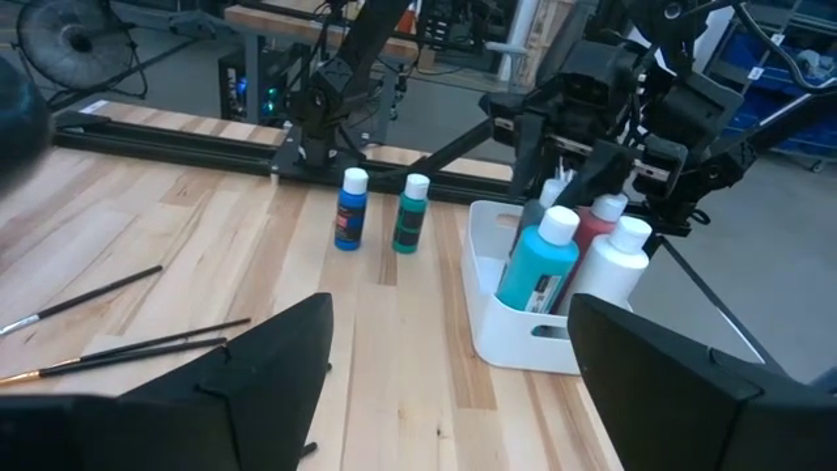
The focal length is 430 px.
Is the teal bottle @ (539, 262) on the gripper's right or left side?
right
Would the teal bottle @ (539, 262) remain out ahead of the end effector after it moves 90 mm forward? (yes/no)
yes
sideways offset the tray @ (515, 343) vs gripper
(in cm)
right 7.7 cm
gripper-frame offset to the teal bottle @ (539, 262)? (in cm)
right 8.6 cm, down 8.1 cm and forward 22.4 cm
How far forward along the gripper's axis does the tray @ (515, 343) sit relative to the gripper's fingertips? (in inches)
9.5 in
